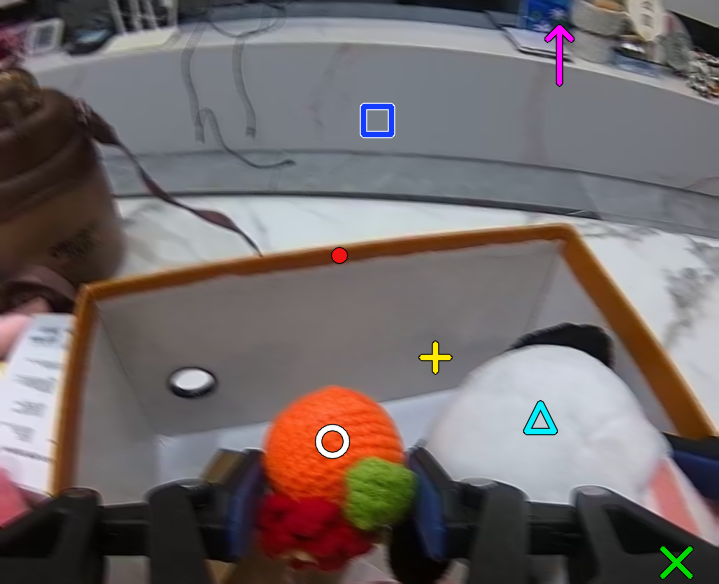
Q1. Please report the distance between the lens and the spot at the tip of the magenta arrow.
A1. 124.8 cm

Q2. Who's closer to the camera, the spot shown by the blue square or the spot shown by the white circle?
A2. The spot shown by the white circle

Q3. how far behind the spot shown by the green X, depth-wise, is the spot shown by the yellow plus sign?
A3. 20.6 cm

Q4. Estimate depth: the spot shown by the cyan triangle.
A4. 13.3 cm

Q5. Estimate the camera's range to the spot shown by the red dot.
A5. 20.4 cm

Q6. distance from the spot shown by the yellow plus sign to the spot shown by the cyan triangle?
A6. 13.2 cm

